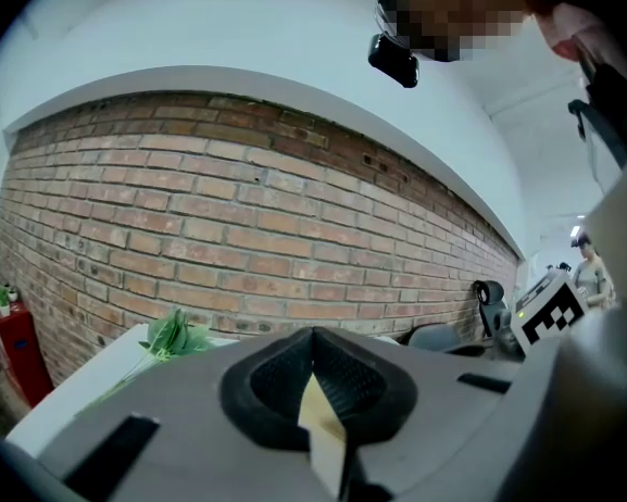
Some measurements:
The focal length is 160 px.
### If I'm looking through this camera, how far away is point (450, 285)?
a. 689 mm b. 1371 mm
a

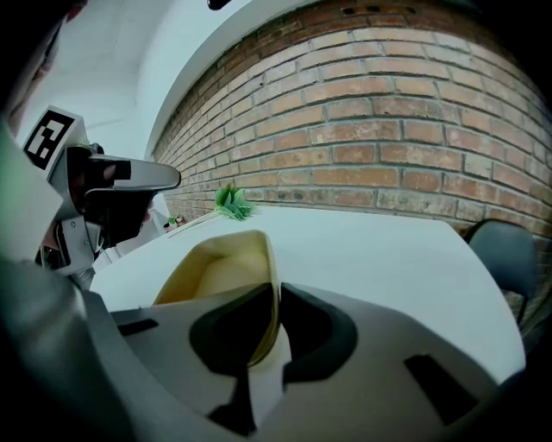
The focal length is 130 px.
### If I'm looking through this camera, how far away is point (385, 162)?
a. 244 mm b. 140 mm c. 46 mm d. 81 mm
a

